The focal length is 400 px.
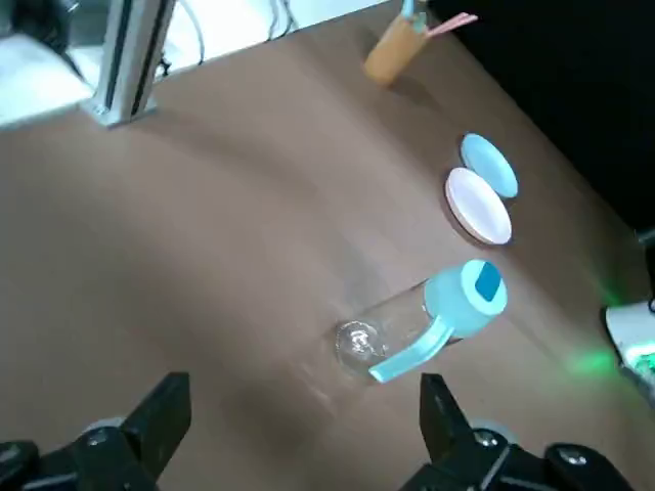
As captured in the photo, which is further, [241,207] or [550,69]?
[550,69]

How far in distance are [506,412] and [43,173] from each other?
675mm

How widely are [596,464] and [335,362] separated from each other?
40.2cm

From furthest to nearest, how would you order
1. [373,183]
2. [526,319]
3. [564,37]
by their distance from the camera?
[564,37] → [526,319] → [373,183]

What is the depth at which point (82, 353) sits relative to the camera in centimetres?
34.0

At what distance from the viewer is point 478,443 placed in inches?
3.72

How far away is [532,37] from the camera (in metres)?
1.218

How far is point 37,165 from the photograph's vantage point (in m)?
0.393

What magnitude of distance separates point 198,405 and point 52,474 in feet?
0.981

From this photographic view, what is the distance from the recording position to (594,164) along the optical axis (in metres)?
1.342

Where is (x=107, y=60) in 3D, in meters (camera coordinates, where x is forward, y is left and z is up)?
(0.415, 0.234, 0.201)

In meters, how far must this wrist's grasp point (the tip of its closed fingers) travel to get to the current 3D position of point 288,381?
0.293

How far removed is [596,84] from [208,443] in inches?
56.76

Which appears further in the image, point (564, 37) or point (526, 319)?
point (564, 37)

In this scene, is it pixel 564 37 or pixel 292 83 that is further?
pixel 564 37

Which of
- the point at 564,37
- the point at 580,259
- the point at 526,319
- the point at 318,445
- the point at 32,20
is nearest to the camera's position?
the point at 318,445

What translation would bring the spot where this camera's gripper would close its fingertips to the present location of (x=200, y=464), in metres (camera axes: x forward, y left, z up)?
(0.193, 0.106, -0.139)

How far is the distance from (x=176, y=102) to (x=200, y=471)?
1.453ft

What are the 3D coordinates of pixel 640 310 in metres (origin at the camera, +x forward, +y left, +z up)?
(0.875, -0.692, -0.132)

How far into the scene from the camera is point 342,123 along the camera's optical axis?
0.718 meters

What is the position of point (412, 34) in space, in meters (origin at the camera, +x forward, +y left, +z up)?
(0.769, -0.163, 0.424)

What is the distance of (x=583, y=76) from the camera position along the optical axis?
1.217m

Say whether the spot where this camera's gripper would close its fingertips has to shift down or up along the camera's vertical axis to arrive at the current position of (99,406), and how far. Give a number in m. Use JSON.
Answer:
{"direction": "down", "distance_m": 0.080}

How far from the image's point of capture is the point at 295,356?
0.451 meters

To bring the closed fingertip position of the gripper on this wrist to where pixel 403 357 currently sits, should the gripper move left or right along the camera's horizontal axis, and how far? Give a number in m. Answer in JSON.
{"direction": "right", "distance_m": 0.077}

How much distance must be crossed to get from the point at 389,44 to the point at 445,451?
0.846 metres

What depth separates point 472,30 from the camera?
4.202ft
